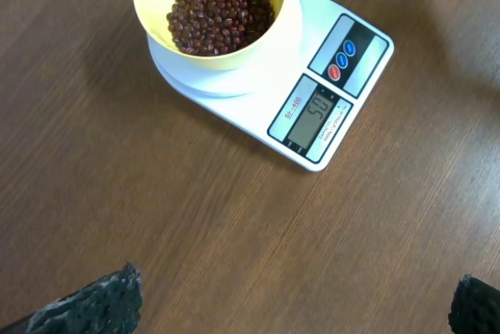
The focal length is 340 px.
The forward offset of the scale at <291, 99> from the gripper's fingertips along the tool axis is 23.9 centimeters.
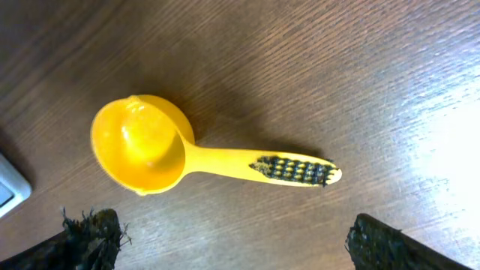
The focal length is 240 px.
The forward offset of the yellow plastic scoop at <148, 154> from the gripper's fingertips along the tool axis is 8.1 centimeters.
